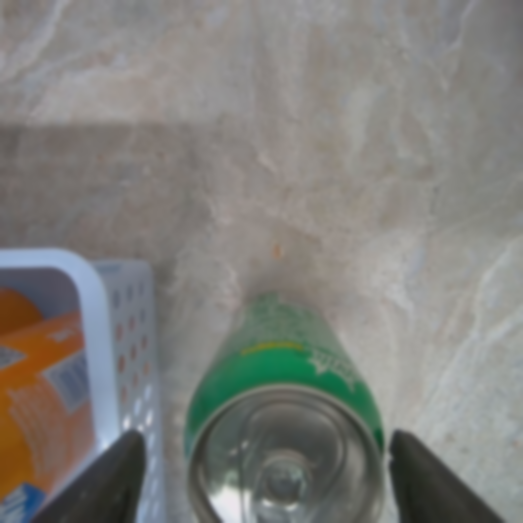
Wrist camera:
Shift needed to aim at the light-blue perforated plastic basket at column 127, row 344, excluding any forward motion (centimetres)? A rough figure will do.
Left by 7 cm, up by 0 cm
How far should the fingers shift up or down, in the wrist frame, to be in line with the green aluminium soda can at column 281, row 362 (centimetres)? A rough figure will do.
Up by 3 cm
